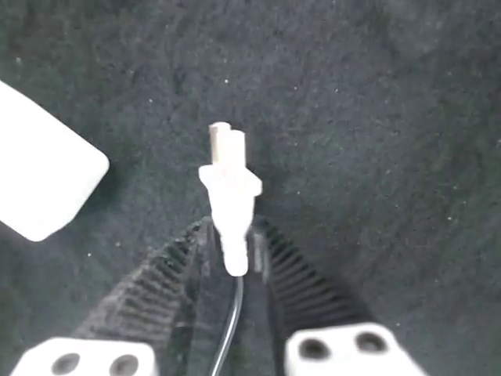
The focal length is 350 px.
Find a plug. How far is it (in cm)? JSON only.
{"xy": [229, 197], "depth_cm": 11.3}
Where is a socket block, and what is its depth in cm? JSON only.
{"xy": [39, 180], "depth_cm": 10.0}
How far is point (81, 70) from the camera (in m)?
0.11
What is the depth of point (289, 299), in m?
0.09
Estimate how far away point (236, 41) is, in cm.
11.2
